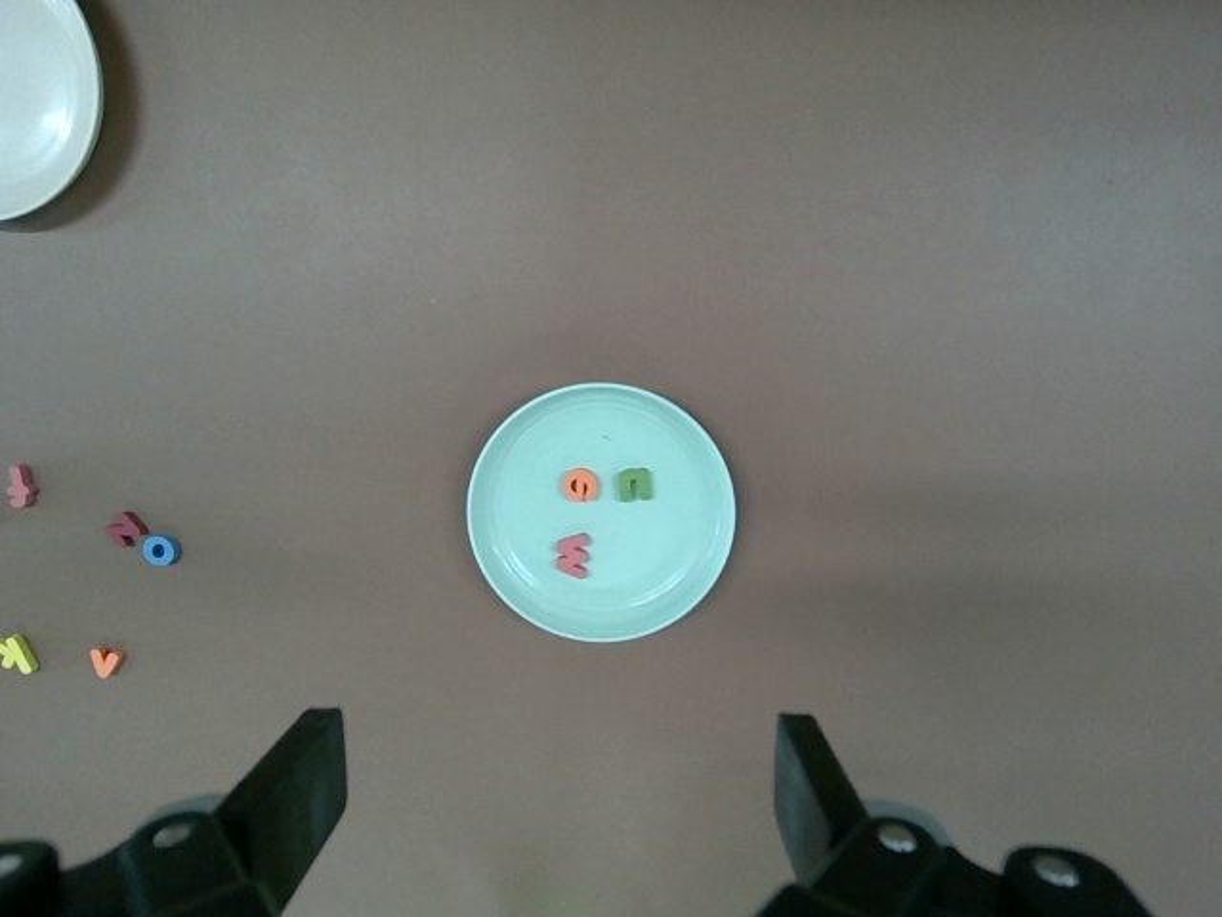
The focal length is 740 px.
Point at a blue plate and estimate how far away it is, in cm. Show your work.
Position in the image: (659, 520)
Opposite edges: (468, 512), (734, 512)
Size in the image = 734 - 468 = 266 px
Real size ≈ 19.7 cm
Depth = focal length × real size / size in the image = 740 × 19.7 / 266 = 54.8 cm
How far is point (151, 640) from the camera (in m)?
0.608
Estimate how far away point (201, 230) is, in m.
0.540
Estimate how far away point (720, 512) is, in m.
0.549
